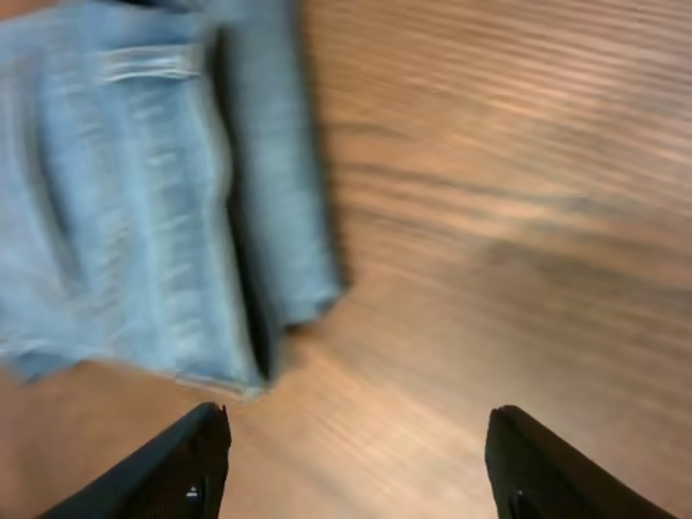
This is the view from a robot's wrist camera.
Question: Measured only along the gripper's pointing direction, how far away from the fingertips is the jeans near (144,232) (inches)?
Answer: Roughly 5.2in.

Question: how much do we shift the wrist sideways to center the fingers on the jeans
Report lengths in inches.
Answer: Left 3.9in.

